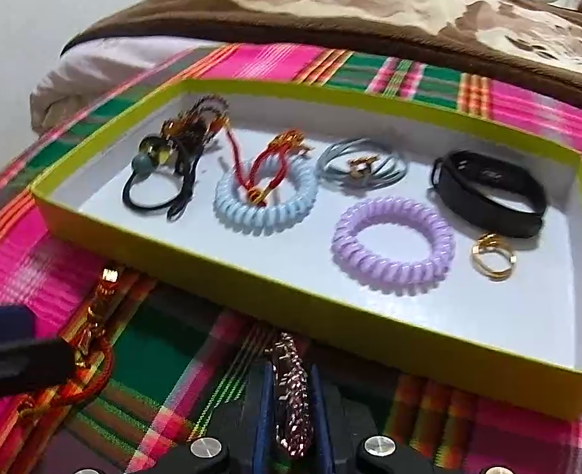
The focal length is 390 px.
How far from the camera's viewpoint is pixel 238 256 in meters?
0.176

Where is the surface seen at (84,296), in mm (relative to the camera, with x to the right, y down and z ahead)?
(-98, 26, 167)

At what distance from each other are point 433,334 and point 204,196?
145 millimetres

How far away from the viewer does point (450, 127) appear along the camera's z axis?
212 mm

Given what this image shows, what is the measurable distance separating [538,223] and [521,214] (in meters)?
0.012

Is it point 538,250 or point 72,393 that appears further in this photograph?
point 538,250

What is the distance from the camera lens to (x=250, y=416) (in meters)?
0.089

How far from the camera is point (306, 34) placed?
50.8cm

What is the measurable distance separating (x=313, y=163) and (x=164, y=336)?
130 millimetres

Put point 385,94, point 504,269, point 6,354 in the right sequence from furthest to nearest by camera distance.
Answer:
point 385,94 > point 504,269 > point 6,354

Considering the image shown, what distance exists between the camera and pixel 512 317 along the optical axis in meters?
0.144

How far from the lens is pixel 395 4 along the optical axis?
2.673 feet

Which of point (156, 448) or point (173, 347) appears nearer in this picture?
point (156, 448)

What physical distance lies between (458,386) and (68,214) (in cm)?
18.2

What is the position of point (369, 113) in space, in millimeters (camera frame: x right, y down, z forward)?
(48, -77, 231)

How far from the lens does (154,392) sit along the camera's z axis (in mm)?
132

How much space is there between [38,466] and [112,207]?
14.8 centimetres

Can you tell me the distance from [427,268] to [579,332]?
0.249 feet

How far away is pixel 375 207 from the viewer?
185 millimetres

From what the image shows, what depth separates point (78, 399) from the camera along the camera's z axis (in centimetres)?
12.8

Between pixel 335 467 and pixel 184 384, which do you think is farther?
pixel 184 384

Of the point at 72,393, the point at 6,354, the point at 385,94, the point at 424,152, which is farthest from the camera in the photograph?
the point at 385,94

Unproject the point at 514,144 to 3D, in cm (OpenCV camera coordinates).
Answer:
(12.9, -5.7, 19.7)
